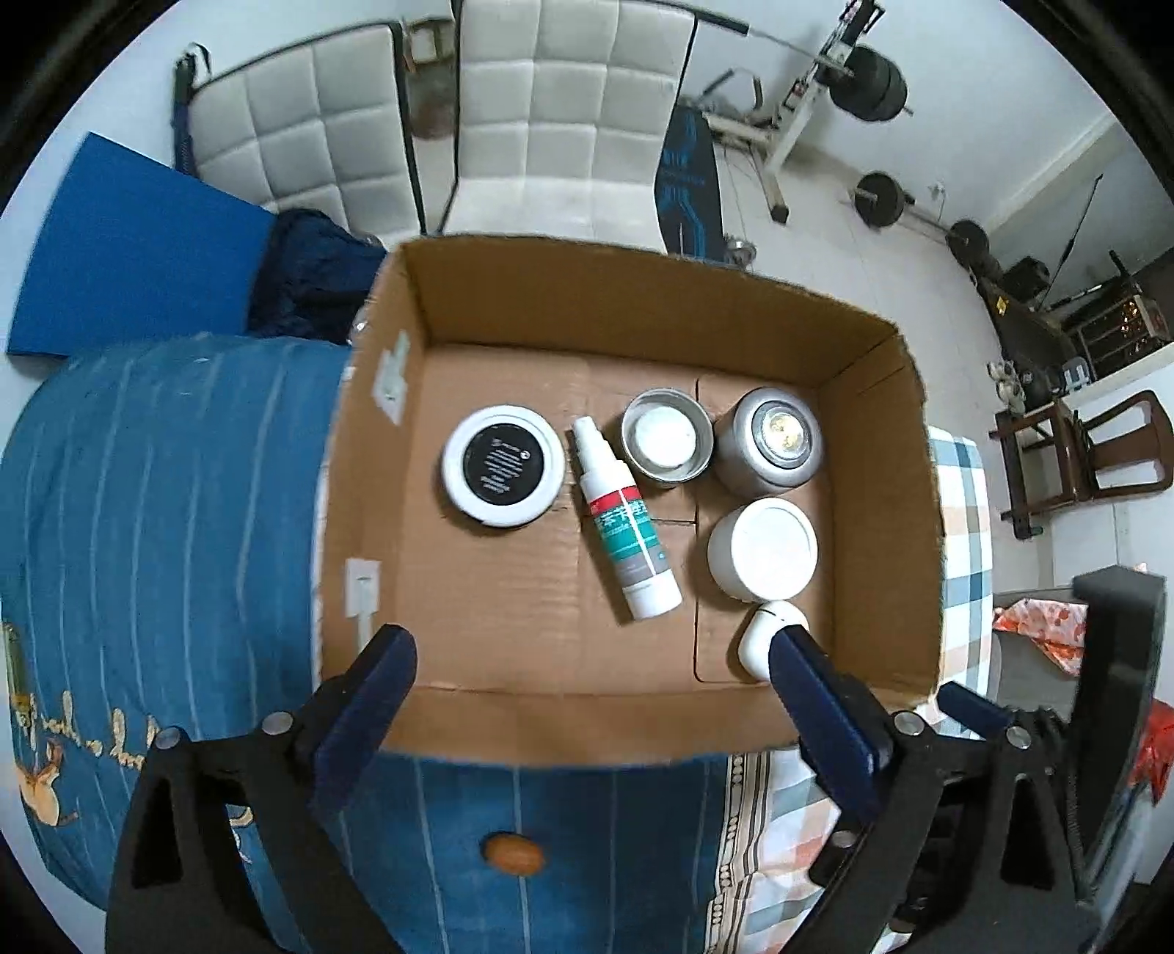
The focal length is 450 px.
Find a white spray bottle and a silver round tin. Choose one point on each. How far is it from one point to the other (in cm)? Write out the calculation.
White spray bottle: at (623, 529), depth: about 26.1 cm
Silver round tin: at (780, 438), depth: about 25.8 cm
Difference in the image plane: about 11.2 cm
Depth difference = 26.1 - 25.8 = 0.3 cm
Distance = sqrt(difference in the image plane^2 + depth difference^2) = sqrt(11.2^2 + 0.3^2) = 11.2 cm
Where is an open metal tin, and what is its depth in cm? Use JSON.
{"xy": [667, 438], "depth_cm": 28.1}
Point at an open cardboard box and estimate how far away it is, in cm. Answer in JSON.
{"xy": [557, 705], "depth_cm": 23.9}
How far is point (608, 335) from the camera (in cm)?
28.5
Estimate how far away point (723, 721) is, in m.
0.212
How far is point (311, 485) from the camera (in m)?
0.260
